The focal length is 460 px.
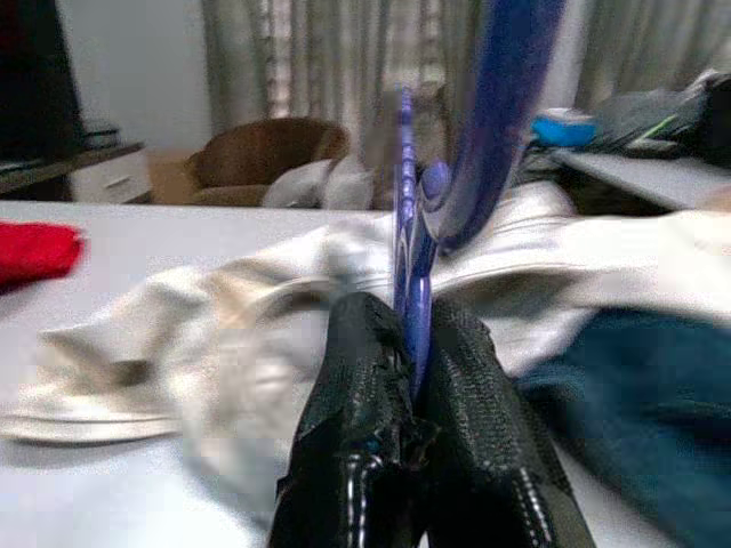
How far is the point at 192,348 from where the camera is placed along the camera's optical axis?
311 millimetres

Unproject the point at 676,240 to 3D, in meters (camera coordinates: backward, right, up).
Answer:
(-0.334, 0.227, 0.020)

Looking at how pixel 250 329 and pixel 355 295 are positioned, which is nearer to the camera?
pixel 355 295

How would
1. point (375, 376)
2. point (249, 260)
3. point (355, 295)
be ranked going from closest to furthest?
point (375, 376), point (355, 295), point (249, 260)

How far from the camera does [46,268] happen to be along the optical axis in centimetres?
51.6

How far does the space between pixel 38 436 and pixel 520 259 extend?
30.2 cm

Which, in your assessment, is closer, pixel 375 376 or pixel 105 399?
pixel 375 376

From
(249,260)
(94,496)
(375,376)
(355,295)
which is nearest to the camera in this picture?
(375,376)

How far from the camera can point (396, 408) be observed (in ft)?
0.202

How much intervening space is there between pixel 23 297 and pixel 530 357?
19.43 inches

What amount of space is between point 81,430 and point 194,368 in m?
0.075

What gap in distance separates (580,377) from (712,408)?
67 millimetres

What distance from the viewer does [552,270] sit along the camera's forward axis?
0.905ft

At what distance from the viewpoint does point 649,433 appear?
10.70 inches

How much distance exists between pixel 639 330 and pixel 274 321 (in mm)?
234

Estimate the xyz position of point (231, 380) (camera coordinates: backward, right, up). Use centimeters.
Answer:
(-25.3, -7.3, -6.2)

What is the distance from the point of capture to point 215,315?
331mm

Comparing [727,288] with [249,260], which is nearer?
[727,288]

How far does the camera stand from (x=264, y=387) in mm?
274

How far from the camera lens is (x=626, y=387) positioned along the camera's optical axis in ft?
0.938

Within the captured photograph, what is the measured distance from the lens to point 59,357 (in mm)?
307

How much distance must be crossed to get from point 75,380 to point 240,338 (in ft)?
0.425

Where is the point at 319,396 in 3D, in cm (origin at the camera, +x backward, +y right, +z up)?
(-6.5, -0.6, -1.8)
